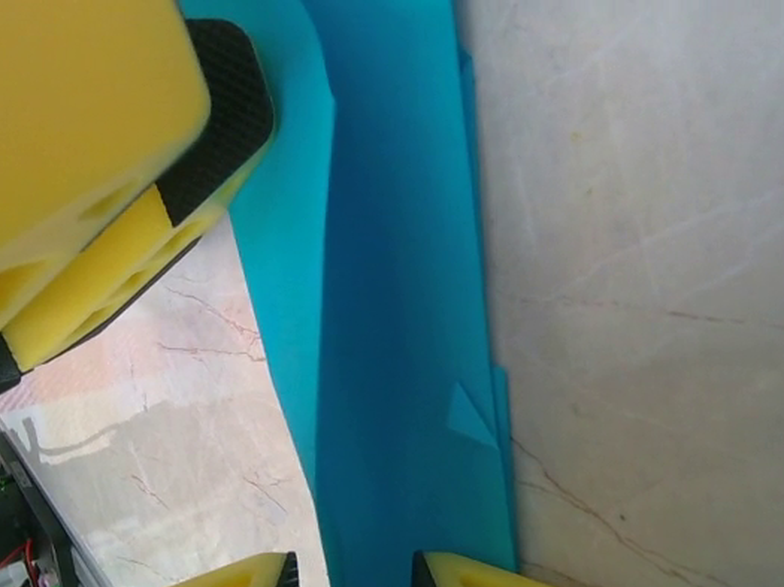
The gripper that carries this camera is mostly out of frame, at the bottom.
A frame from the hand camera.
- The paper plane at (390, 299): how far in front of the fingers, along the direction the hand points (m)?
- 0.013 m.
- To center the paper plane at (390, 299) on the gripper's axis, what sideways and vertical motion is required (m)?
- Right 0.005 m / up 0.043 m.
